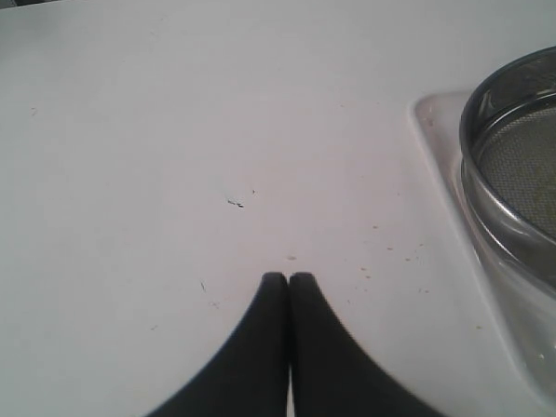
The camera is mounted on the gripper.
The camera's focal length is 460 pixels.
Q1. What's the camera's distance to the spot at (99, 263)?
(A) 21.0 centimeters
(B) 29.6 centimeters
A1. B

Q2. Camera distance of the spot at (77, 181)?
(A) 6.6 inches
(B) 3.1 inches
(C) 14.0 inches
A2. C

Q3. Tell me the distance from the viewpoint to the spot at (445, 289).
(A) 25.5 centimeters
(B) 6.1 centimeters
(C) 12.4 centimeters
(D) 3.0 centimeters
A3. A

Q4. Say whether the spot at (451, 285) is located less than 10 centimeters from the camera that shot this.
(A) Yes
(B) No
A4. B

